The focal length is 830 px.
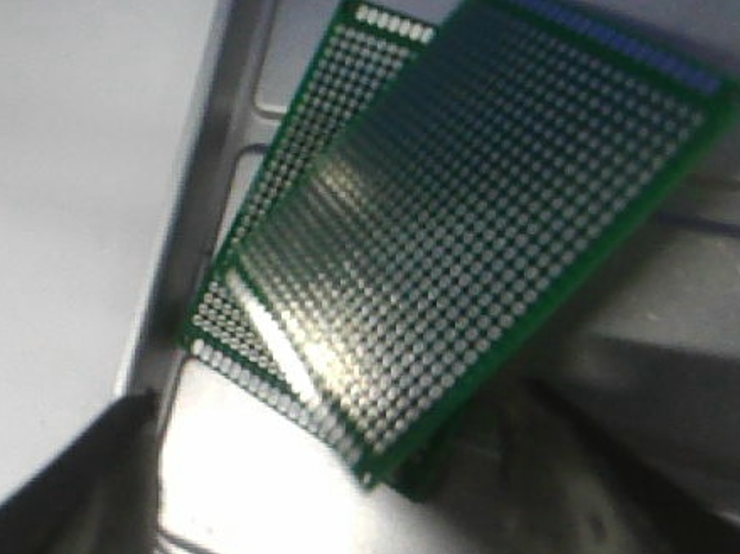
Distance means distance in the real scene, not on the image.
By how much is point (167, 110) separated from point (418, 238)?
2.95 inches

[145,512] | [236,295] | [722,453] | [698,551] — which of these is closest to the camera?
[698,551]

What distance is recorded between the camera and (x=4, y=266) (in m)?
0.199

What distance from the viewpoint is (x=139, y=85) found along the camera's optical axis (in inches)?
7.51

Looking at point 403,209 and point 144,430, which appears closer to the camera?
point 144,430

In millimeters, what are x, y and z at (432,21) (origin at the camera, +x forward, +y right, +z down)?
(162, 12, -50)

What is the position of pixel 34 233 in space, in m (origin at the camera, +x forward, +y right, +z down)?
(0.197, -0.081, -0.011)

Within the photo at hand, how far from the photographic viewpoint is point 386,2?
0.547 ft

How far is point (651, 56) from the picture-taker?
13.9 centimetres

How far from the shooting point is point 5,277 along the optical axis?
0.199 m

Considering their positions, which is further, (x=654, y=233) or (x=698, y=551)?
(x=654, y=233)

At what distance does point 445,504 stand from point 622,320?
45 millimetres

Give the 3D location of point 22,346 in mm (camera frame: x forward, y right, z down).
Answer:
(194, -82, 16)

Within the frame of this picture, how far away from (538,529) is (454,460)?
0.186 feet

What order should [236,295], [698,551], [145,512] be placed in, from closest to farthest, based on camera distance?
[698,551] < [145,512] < [236,295]

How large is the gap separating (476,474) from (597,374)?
0.027 m

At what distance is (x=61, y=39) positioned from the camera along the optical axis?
20.1 cm

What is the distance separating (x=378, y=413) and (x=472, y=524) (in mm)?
26

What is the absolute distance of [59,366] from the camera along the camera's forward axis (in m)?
0.190

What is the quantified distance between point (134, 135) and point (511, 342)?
0.103 metres

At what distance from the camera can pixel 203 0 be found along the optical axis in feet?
0.614

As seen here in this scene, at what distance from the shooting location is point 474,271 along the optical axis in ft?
0.468

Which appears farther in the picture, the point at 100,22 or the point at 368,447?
the point at 100,22
